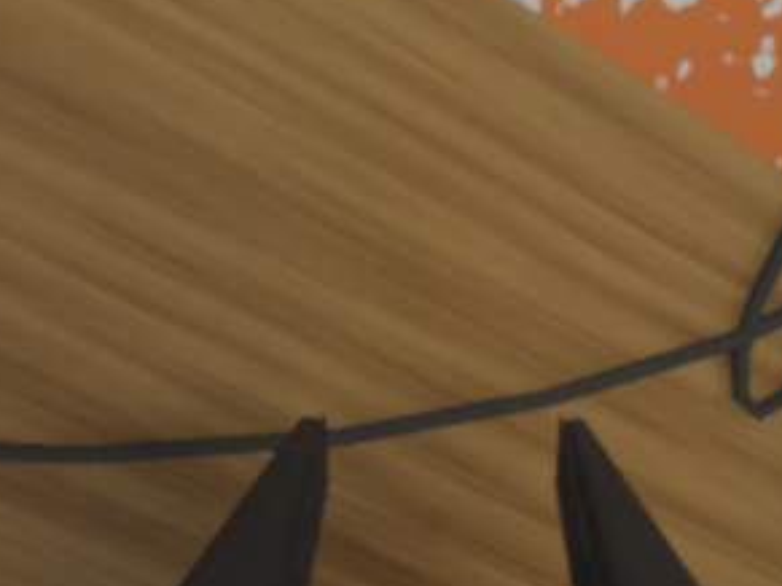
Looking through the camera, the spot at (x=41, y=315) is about 20.1 centimetres away.
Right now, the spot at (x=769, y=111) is 10.0 centimetres from the gripper tips.
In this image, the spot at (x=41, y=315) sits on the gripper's left.
